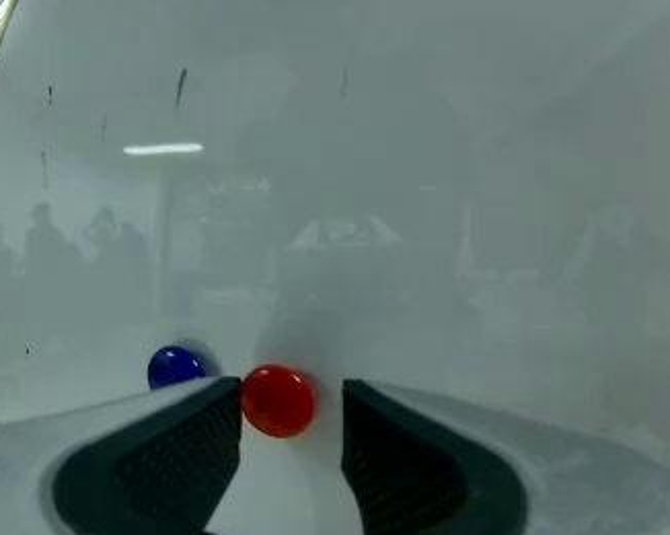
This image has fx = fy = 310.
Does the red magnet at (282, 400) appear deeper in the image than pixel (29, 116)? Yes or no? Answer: no
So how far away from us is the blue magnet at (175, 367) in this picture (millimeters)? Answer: 118mm
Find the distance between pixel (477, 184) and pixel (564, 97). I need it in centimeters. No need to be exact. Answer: 5cm
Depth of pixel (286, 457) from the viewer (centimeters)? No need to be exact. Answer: 11cm
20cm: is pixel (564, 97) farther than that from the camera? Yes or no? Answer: no
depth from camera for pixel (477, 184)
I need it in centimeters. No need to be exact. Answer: 10cm
